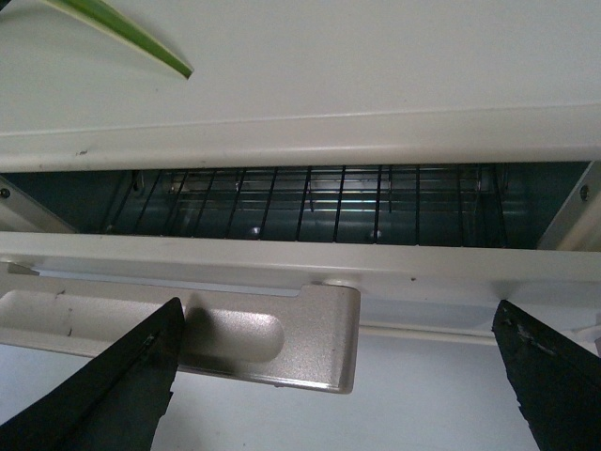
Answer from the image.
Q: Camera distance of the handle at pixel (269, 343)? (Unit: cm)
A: About 9.4 centimetres.
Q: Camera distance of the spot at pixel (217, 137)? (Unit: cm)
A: About 10.6 centimetres.
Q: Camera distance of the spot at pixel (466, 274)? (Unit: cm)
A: About 9.1 centimetres.
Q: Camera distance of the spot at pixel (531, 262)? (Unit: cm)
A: About 9.0 centimetres.
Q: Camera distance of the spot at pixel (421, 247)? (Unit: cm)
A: About 9.5 centimetres.
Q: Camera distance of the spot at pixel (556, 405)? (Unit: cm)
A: About 7.8 centimetres.
